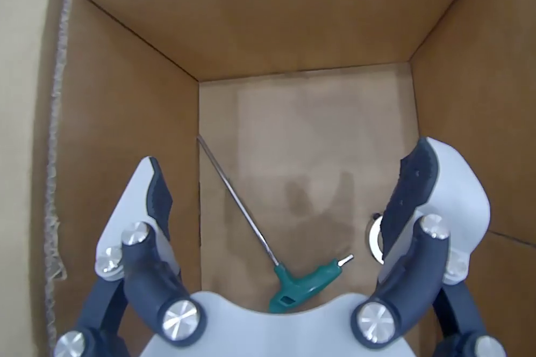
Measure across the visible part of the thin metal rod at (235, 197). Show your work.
Real size ~ 15.2 cm
Edge pixels: (198, 135), (277, 265)
Size in pixels = sqrt((277 - 198)**2 + (265 - 135)**2) = 152 px
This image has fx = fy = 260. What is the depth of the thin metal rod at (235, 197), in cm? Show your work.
Distance = focal length * real size / size in pixels = 260 * 15.2 / 152 = 26.0 cm
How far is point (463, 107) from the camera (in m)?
0.167
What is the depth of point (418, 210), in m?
0.080
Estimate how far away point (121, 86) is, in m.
0.173
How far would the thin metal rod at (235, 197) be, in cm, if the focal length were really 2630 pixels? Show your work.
Distance = focal length * real size / size in pixels = 2630 * 15.2 / 152 = 263.0 cm
